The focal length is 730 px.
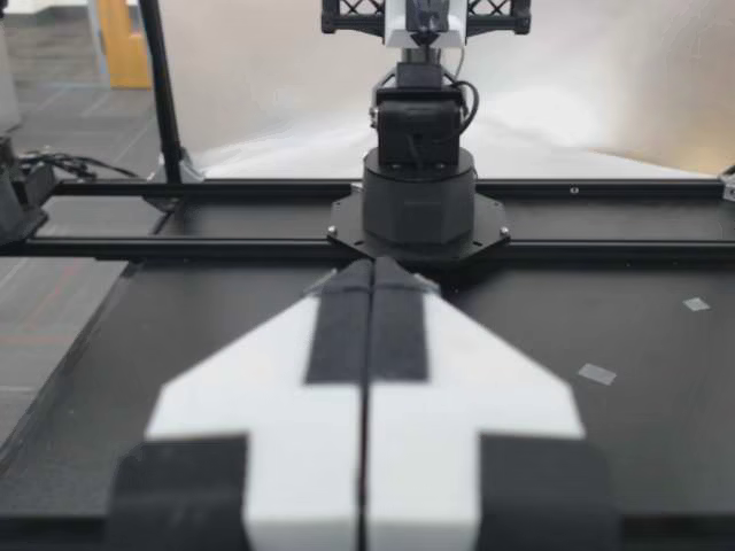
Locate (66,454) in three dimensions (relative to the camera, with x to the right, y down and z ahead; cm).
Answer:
(-22.5, 12.7, 55.1)

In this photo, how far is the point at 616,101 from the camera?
99.2 centimetres

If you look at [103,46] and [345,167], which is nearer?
[345,167]

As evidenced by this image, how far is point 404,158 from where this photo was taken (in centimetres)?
71.6

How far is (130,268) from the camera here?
81.1 centimetres

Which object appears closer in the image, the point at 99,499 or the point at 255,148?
the point at 99,499

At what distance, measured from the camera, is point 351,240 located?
0.776 m

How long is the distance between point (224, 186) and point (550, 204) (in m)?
0.418

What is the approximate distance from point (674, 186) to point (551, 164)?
0.163m

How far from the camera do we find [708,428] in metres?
0.551

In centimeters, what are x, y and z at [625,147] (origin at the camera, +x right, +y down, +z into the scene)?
(36.4, -19.4, 101.9)

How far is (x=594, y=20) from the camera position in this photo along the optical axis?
0.946m

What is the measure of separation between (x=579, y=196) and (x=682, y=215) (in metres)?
0.124

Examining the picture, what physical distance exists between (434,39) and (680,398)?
0.357 m

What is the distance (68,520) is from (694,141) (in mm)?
898

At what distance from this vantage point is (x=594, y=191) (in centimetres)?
92.1

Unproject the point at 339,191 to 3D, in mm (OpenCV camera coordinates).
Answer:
(-32, -122, 938)

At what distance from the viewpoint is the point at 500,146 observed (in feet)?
3.410

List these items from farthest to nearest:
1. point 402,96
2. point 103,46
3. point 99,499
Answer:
1. point 103,46
2. point 402,96
3. point 99,499

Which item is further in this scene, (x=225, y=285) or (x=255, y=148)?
(x=255, y=148)

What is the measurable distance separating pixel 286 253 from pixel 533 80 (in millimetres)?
442

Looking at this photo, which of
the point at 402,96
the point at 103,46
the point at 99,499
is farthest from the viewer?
the point at 103,46

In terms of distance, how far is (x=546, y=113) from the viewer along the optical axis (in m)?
1.016
